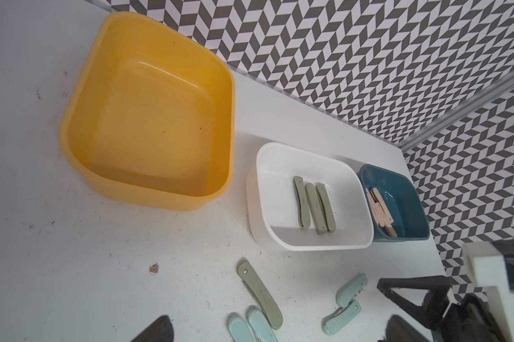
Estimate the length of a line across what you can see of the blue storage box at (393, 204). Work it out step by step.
Actual size ≈ 18.7 cm
Endpoints: (386, 169), (402, 241)
Size in pixels = sqrt((402 - 386)^2 + (241 - 169)^2) = 74 px
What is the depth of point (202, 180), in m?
0.331
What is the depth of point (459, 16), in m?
0.462
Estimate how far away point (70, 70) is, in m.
0.290
